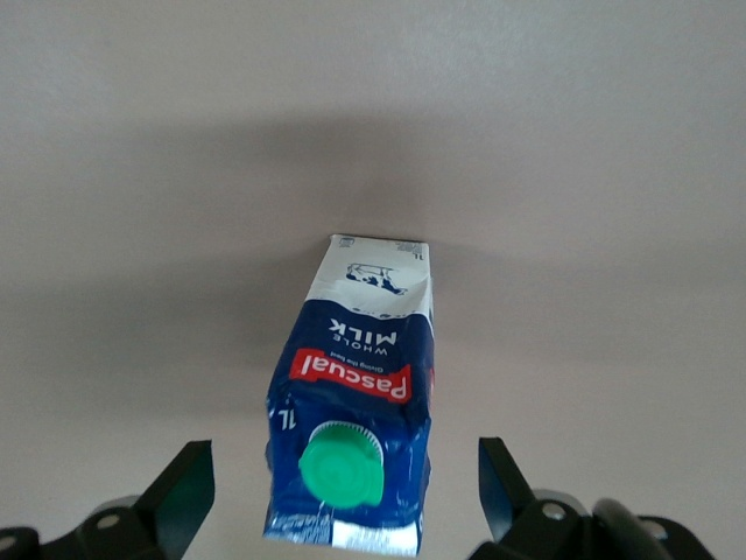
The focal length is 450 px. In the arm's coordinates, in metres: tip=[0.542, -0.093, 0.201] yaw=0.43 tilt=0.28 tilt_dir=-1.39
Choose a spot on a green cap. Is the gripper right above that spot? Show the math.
Green cap: pixel (340, 464)
Spot straight below the gripper: (351, 415)
Gap right in the picture ≈ -0.003 m
Gap up in the picture ≈ -0.013 m
Picture right, in the arm's axes = (cos(yaw), sin(yaw)) = (cos(0.43), sin(0.43)) = (0.909, 0.417)
Picture up, in the arm's axes = (-sin(yaw), cos(yaw)) = (-0.417, 0.909)
Move = gap right × picture right + gap up × picture up = -0.003 × (0.909, 0.417) + (-0.013) × (-0.417, 0.909) = (0.003, -0.013) m
Target = tip + move = (0.542, -0.093) + (0.003, -0.013) = (0.545, -0.106) m
Distance to move = √(0.003² + (-0.013)²) = 0.013 m
Lined up (within 0.02 m)? 0.013 < 0.02, so yes
